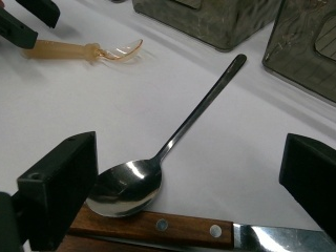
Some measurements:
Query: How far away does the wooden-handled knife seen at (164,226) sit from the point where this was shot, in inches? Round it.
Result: Roughly 5 in
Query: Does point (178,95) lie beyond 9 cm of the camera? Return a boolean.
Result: True
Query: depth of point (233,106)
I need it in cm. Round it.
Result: Roughly 18 cm
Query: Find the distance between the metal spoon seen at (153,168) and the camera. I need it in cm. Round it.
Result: Roughly 14 cm
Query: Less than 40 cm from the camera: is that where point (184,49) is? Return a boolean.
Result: True
